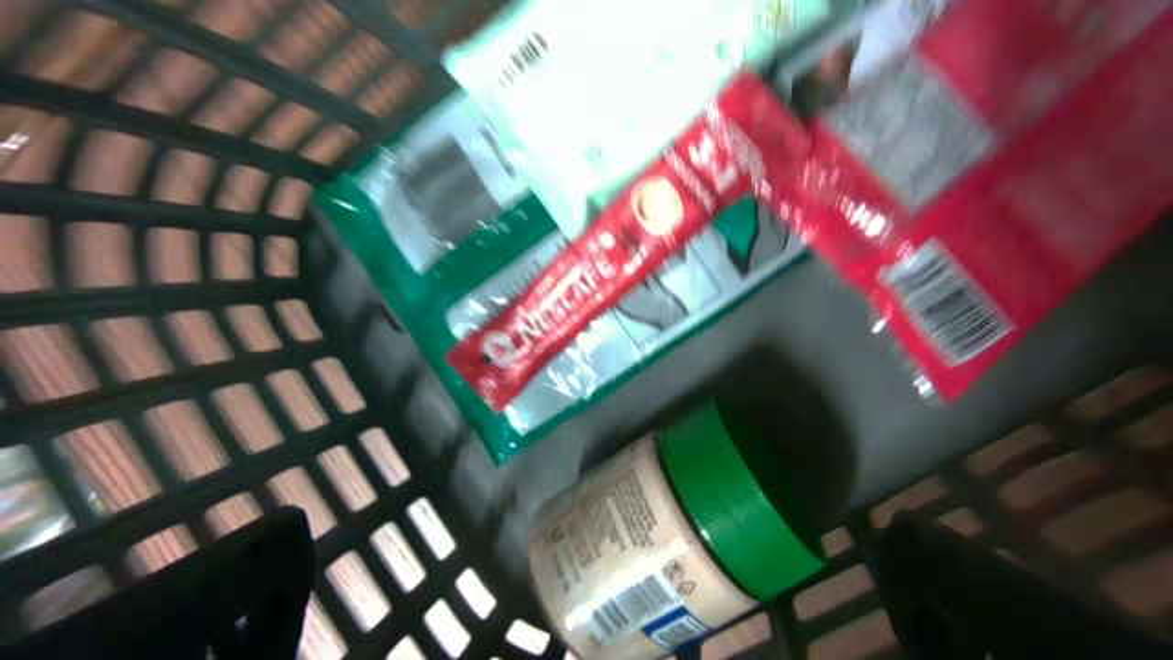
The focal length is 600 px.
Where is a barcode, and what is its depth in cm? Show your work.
Location: (950, 308)
Edges: (907, 257), (984, 348)
Apparent span = sqrt((984 - 907)^2 + (348 - 257)^2) = 119 px
Physical span: about 3.9 cm
Depth = focal length * physical span / apparent span = 600 * 3.9 / 119 = 19.7 cm
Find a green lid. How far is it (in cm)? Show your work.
Location: (710, 451)
Edges: (693, 412), (781, 589)
Apparent span = sqrt((781 - 693)^2 + (589 - 412)^2) = 198 px
Physical span: about 6.1 cm
Depth = focal length * physical span / apparent span = 600 * 6.1 / 198 = 18.5 cm
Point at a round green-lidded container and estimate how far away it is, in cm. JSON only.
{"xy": [666, 543], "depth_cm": 18.1}
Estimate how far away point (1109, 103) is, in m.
0.177
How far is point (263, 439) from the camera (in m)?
0.208
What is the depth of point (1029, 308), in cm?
18.8
